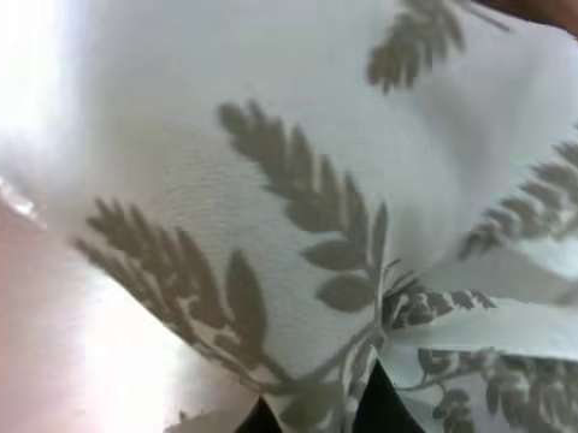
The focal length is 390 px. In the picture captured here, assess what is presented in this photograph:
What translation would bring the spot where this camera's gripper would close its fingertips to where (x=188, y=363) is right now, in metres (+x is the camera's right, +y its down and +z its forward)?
(-0.040, 0.016, 0.041)

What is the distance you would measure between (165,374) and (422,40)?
5.37 inches

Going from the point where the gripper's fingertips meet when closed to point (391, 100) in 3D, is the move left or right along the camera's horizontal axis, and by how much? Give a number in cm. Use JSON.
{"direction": "right", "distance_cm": 2.5}

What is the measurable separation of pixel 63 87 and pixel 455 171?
0.114 meters

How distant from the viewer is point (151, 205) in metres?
0.112

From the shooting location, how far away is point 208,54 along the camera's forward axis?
0.349ft

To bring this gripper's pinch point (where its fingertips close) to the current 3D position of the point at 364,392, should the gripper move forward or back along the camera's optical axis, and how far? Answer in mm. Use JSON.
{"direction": "back", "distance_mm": 31}

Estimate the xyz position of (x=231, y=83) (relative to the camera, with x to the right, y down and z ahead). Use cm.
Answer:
(-1.5, -3.6, 10.8)

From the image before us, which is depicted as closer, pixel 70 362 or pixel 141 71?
pixel 141 71

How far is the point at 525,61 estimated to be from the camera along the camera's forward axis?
123 millimetres

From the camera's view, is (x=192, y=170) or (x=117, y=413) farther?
(x=117, y=413)

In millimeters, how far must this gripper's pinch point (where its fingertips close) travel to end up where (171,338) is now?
59

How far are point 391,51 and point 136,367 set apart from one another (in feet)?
0.426

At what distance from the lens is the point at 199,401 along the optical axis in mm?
140

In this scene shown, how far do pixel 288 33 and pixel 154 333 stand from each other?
0.102 m

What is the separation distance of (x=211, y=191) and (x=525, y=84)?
0.109 metres

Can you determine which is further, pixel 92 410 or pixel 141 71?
pixel 92 410

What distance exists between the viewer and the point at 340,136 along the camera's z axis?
4.53 inches

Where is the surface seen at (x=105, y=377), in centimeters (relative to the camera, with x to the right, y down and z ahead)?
(-6.0, 5.3, 13.3)

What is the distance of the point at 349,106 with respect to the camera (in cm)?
11.5

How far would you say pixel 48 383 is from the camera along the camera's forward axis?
0.428ft

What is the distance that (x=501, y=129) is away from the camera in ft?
0.413

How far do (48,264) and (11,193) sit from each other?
2.3 cm

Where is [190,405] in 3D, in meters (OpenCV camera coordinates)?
(-0.034, 0.067, 0.140)

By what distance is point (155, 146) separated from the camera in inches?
4.27
